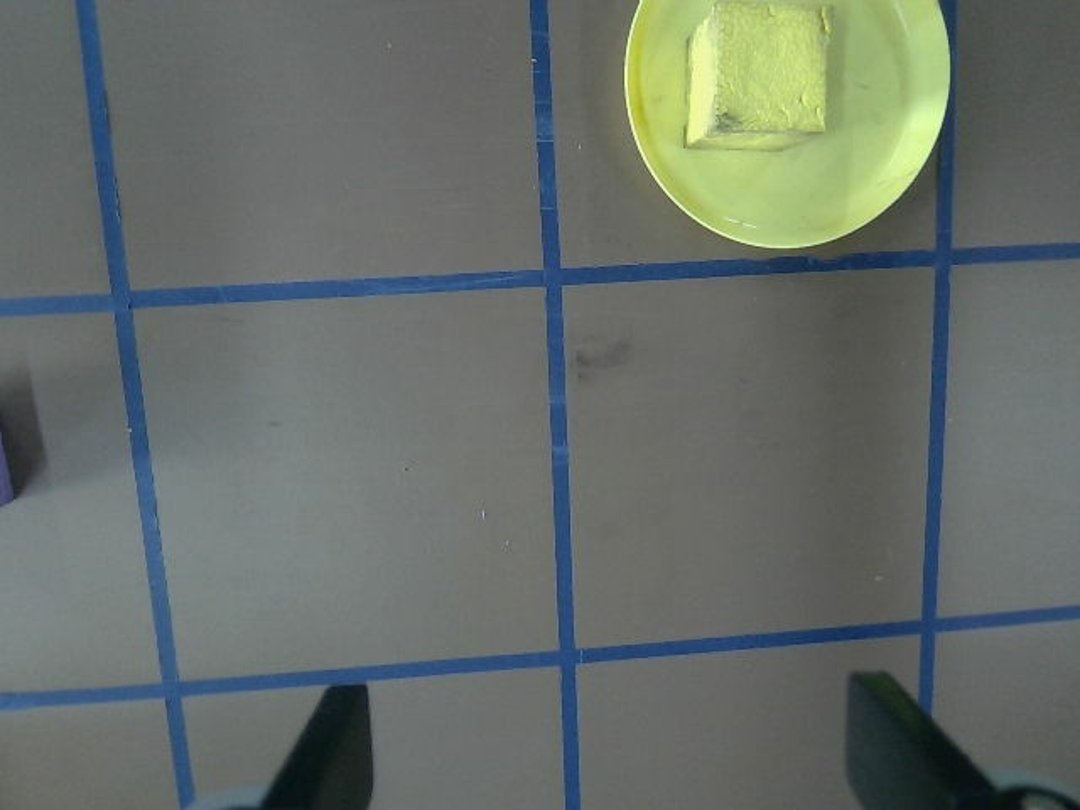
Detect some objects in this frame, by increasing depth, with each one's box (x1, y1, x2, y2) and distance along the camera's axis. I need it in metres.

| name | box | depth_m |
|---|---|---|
| yellow sponge block | [685, 2, 832, 150] | 0.381 |
| yellow plate | [624, 0, 950, 248] | 0.445 |

